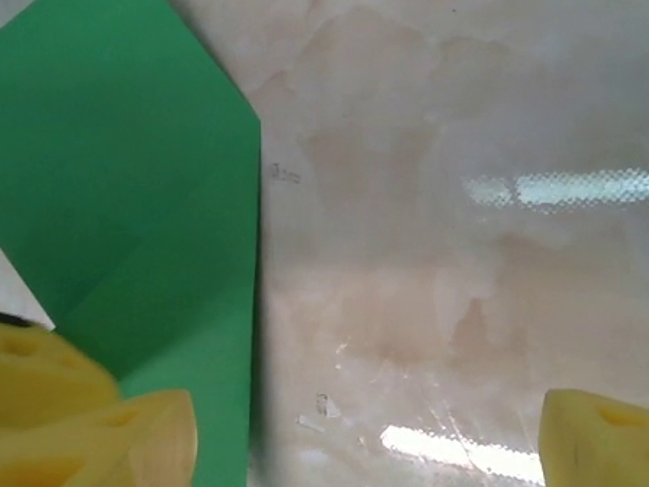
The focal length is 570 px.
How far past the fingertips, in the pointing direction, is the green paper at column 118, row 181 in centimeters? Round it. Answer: 11 cm
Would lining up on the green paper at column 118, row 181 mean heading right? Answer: no
